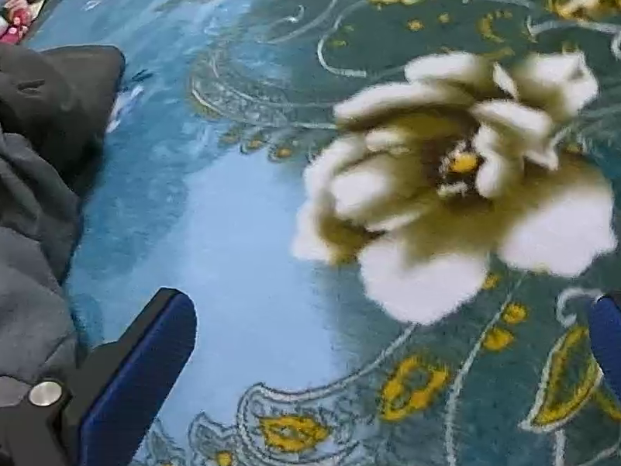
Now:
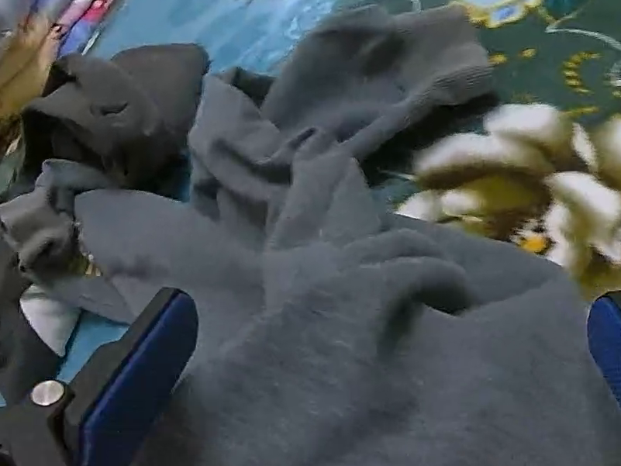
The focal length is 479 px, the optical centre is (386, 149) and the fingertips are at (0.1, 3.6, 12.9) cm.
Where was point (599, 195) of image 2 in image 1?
[525, 116]
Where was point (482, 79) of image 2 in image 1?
[401, 42]
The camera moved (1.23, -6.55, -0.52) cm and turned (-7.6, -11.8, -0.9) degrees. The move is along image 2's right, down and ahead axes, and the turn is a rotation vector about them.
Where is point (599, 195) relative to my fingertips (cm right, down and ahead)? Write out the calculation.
In image 1: (525, 116)
Lens distortion: significant, but it mostly cancels in the depth
Without the rotation = (525, 116) rotated by (7.6, 11.8, 0.9) degrees = (646, 48)
Disparity in y = 48 − 195 = -147 px
Pixels from centre = 48 − 149 = -101 px
Depth = (focal length × move down − pixels from centre × move ahead) / disparity = (479 × (-6.55) − (-101) × (-0.52)) / (-147) = (-3137.45 − 52.52) / (-147) = -3189.97 / (-147) = 21.7 cm
Right of the camera ≈ 10.4 cm
Down from the camera ≈ 2.2 cm
Offset = (right, down, depth) − fingertips = (10.4, 2.2, 21.7) − (0.1, 3.6, 12.9) = (10.3, -1.4, 8.8) cm
Between the fingers? no
